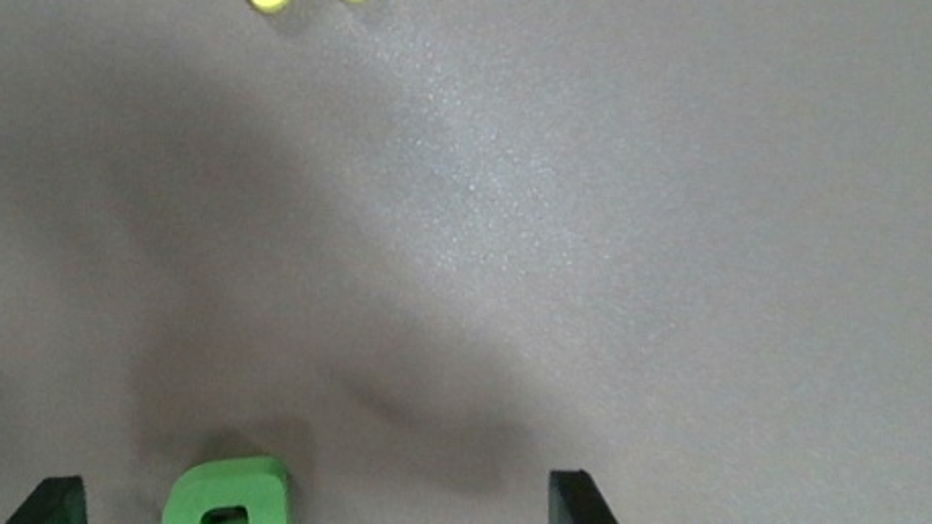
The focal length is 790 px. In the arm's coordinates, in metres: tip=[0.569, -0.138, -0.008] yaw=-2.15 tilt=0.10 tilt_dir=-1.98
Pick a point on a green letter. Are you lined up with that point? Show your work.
Green letter: at (226, 522)
Going straight down, the gripper lands at: (320, 488)
Error right in the image ≈ -0.019 m
Error up in the image ≈ -0.004 m
Image right, in the arm's axes = (cos(yaw), sin(yaw)) = (cos(-2.15), sin(-2.15)) = (-0.547, -0.837)
Image up, in the arm's axes = (-sin(yaw), cos(yaw)) = (0.837, -0.547)
Move = error right · image right + error up · image up = -0.019 · (-0.547, -0.837) + (-0.004) · (0.837, -0.547) = (0.007, 0.018) m
New position = tip + move = (0.569, -0.138) + (0.007, 0.018) = (0.576, -0.120) m
Distance to move = √(0.007² + 0.018²) = 0.019 m
Lined up (within 0.02 m)? 0.019 < 0.02, so yes
